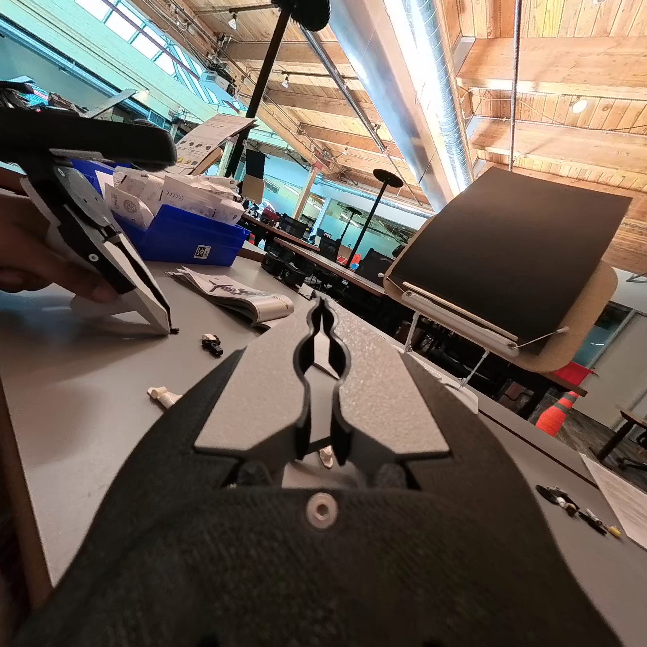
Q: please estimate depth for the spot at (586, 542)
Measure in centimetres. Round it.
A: Somewhere near 28cm.
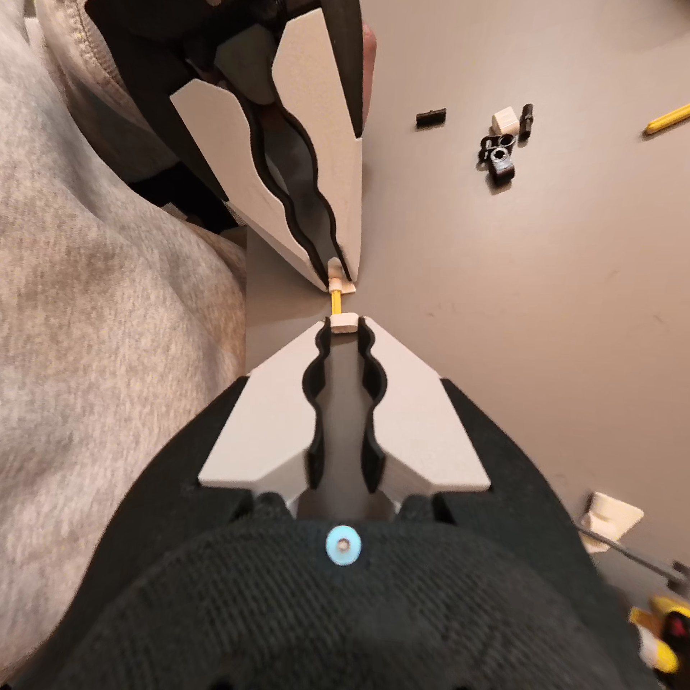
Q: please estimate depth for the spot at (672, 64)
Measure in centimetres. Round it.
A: Somewhere near 13cm.
